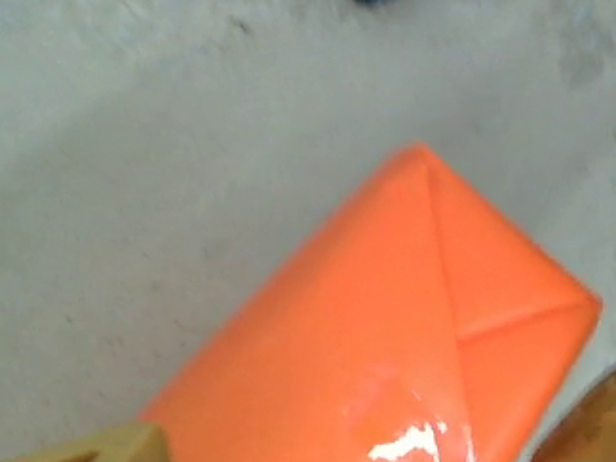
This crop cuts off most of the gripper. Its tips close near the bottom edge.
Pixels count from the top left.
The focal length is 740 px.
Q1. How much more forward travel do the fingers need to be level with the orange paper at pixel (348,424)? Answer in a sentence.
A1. Counting only the direction the gripper points, the orange paper is ahead of the jaw tips by 4.9 centimeters.

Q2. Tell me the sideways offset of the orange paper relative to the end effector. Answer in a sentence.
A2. Relative to the jaws, the side-to-side position of the orange paper is 0.6 centimeters left.

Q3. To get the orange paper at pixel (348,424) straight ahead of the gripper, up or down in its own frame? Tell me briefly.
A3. It's down.

